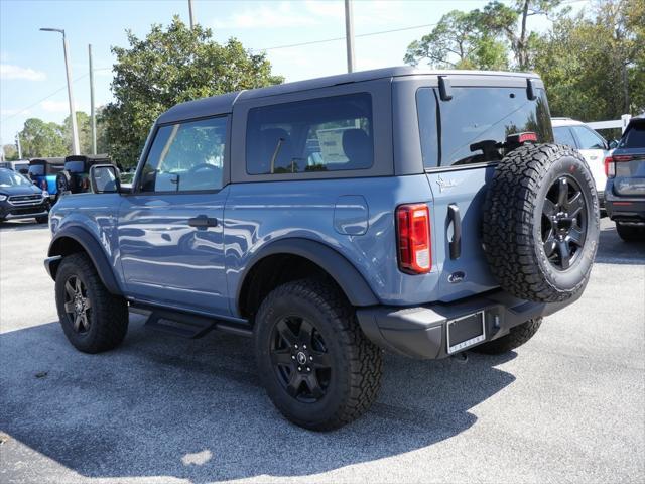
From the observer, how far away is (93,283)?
5.06 metres

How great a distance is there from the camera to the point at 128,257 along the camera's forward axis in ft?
15.5

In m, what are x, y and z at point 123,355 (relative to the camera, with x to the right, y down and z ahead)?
(-1.67, 0.95, 5.20)

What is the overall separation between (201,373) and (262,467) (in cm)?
156

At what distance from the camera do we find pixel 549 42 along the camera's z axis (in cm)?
3969

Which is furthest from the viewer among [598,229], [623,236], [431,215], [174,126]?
[623,236]

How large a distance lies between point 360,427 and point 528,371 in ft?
4.60

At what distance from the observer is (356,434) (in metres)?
3.52

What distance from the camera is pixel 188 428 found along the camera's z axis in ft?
12.2

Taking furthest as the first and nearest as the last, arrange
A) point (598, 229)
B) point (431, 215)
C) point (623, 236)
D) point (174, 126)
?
point (623, 236) > point (174, 126) > point (598, 229) > point (431, 215)

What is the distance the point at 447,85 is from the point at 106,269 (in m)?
3.05

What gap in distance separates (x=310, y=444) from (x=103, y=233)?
8.29 feet

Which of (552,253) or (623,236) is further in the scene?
(623,236)

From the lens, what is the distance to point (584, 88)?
112ft

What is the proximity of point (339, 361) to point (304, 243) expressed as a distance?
0.66 meters

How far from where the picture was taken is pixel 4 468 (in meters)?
3.35

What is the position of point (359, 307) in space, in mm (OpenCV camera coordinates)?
(194, 342, 3270)

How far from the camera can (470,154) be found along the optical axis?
3412 mm

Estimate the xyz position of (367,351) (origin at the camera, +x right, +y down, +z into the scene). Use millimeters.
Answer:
(242, 591, 3355)

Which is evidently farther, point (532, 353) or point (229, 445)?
point (532, 353)

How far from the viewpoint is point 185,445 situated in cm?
349

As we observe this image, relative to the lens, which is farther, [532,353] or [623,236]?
[623,236]

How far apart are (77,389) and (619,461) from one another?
3.50 meters
